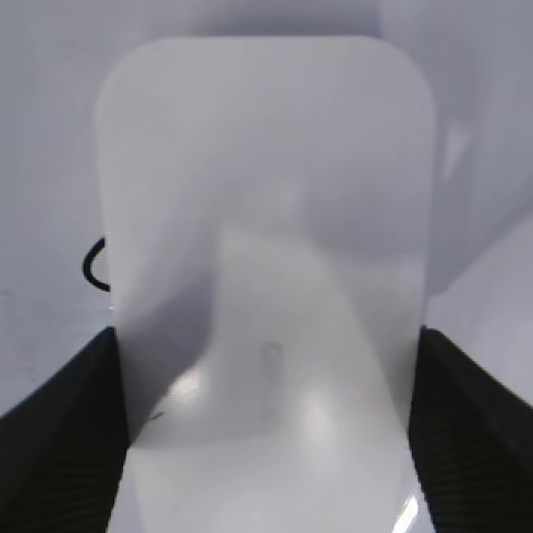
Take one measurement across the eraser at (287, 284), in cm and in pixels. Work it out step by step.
Physical size ≈ 6.2 cm
Endpoints: (111, 284), (423, 284)
Size in the image = 423 - 111 = 312 px
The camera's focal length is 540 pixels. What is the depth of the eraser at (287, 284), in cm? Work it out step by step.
Depth = focal length * physical size / size in the image = 540 * 6.2 / 312 = 10.7 cm
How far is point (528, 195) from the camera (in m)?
0.143
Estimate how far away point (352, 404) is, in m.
0.116
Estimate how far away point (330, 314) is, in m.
0.110
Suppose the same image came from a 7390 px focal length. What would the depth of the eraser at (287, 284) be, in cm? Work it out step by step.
Depth = focal length * physical size / size in the image = 7390 * 6.2 / 312 = 146.9 cm
